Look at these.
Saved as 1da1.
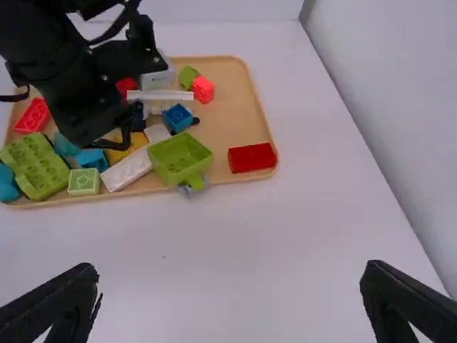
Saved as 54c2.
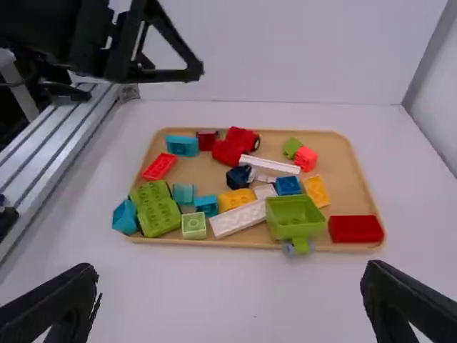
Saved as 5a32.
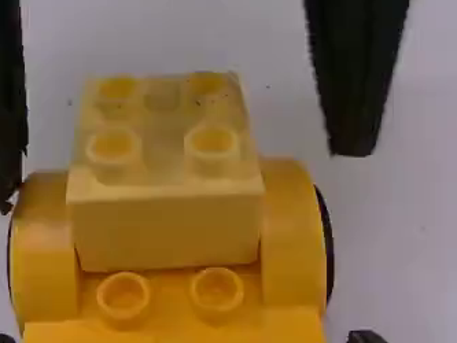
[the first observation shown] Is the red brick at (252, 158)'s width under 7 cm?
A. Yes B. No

A

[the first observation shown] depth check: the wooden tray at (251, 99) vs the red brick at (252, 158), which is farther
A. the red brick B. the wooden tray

B

